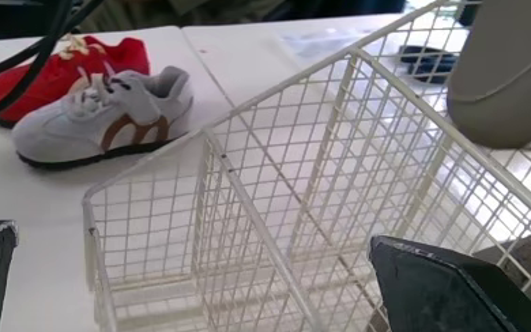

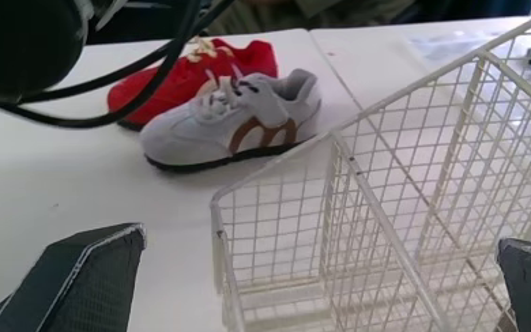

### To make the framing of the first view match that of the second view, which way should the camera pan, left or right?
left

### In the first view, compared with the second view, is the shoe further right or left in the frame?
left

